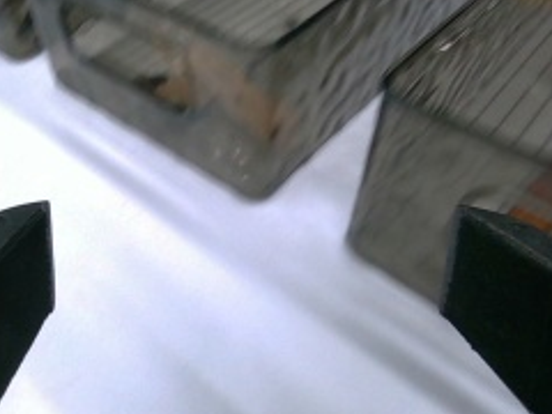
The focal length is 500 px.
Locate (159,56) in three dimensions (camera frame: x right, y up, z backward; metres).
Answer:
(-0.046, 0.059, -0.190)

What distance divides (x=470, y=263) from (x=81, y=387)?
0.423 ft

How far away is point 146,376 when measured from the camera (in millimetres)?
165

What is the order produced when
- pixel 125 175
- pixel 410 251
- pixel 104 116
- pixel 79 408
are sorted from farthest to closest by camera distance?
pixel 104 116 > pixel 125 175 > pixel 410 251 > pixel 79 408

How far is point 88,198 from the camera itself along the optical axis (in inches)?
8.41

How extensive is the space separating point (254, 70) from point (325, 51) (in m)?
0.039

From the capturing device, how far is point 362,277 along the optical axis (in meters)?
0.197

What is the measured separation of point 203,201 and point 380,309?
0.083 m

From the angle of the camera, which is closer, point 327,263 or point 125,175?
point 327,263

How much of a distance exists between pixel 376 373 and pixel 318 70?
0.111 m

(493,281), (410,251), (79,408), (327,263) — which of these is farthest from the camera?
(327,263)

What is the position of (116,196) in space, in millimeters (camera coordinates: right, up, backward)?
(-71, 5, -215)

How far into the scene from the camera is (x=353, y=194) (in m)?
0.224

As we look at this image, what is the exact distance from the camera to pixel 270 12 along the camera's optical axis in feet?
1.052

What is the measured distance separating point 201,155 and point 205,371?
0.092 m

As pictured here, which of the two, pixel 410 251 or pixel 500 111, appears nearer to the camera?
pixel 410 251

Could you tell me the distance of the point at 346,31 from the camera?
0.197 metres

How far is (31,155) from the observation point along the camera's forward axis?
0.756 ft

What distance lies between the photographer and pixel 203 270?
7.60 inches

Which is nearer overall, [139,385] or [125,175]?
[139,385]

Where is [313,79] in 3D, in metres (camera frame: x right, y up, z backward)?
(0.014, 0.049, -0.196)

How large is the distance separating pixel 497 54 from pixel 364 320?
0.155 metres

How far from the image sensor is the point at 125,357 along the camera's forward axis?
0.169 m
